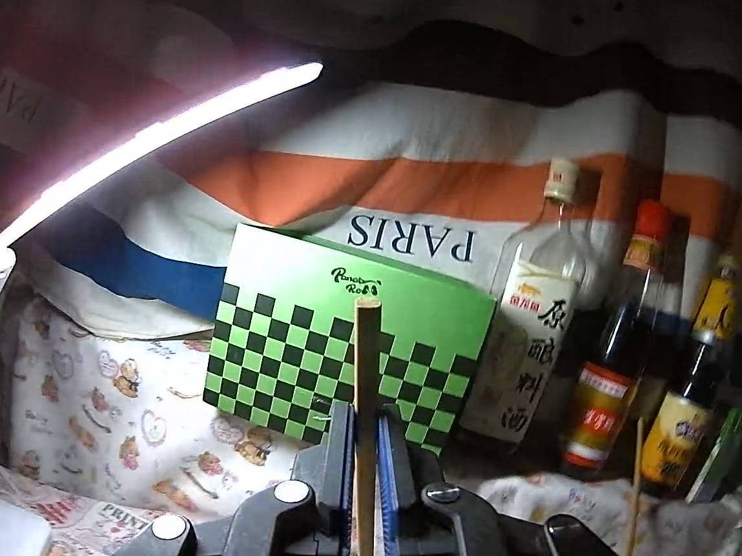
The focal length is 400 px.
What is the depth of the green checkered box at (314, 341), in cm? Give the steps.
Actual span ~ 17.3 cm
Opposite edges: (216, 318), (473, 378)
Span in the image = sqrt((473 - 216)**2 + (378 - 318)**2) = 264 px
Depth = focal length * actual span / span in the image = 400 * 17.3 / 264 = 26.2 cm
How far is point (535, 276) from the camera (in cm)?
27.8
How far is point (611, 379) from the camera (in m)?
0.281
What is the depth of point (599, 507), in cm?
26.6
